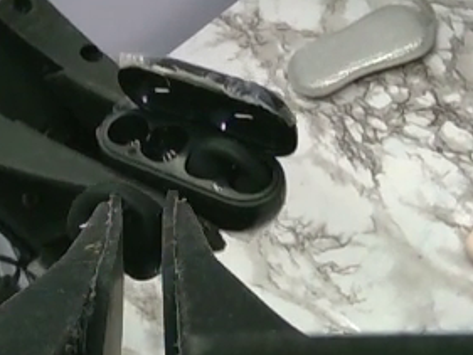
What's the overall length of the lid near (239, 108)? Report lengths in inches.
It measures roughly 2.4 in.

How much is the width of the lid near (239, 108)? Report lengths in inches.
Approximately 0.7 in.

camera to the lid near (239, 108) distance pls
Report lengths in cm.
Maybe 20.4 cm.

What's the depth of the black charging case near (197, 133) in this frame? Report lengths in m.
The depth is 0.218 m.

